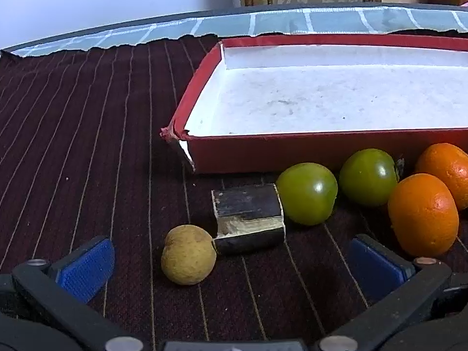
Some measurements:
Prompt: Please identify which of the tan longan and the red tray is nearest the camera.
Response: The tan longan

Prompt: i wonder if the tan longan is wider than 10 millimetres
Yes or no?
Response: Yes

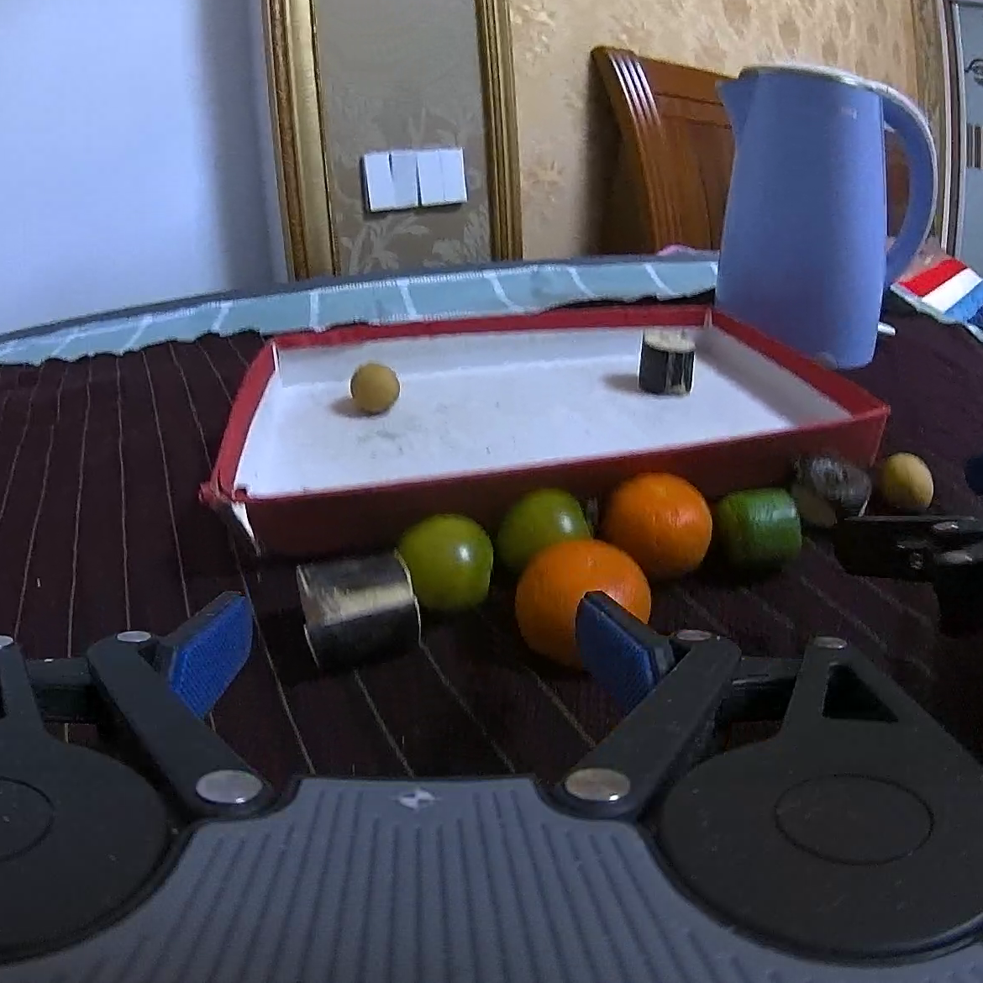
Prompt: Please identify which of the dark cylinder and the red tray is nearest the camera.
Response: The dark cylinder

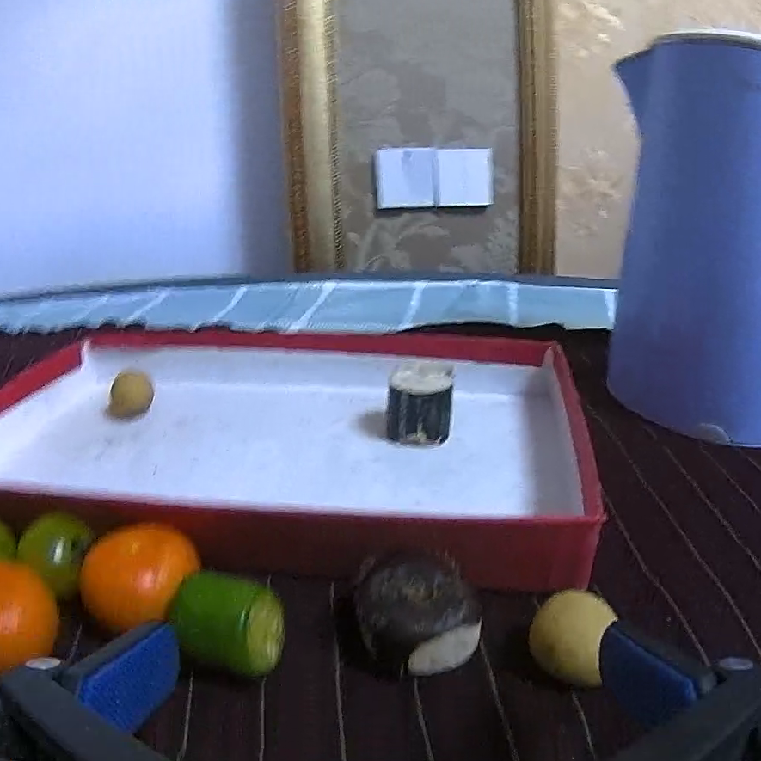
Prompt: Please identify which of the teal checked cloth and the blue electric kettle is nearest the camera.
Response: The blue electric kettle

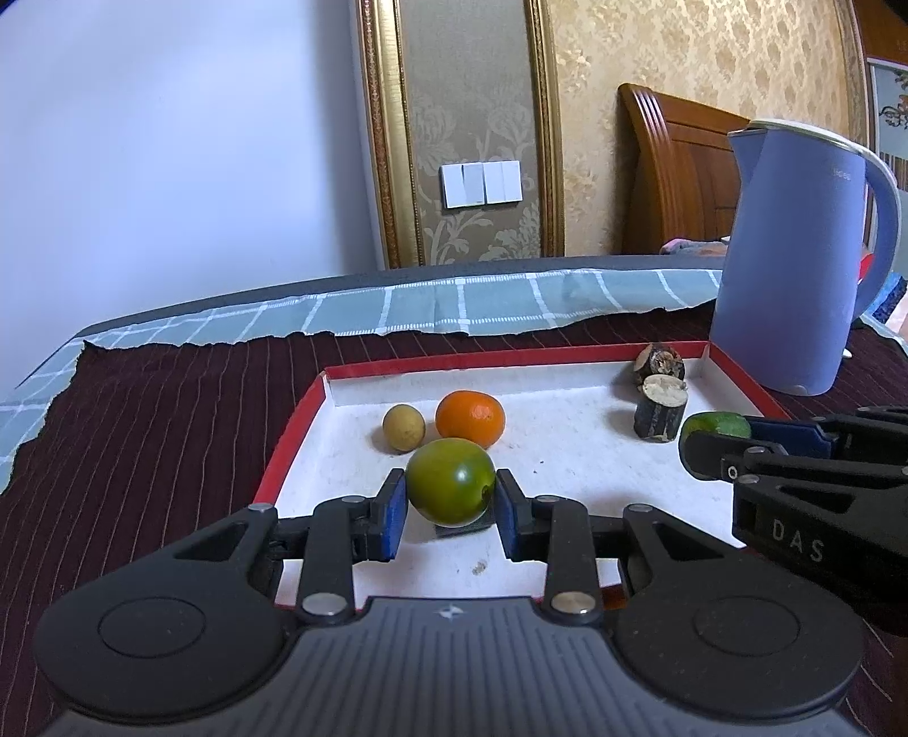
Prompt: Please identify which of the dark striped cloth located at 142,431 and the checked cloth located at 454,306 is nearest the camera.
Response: The dark striped cloth

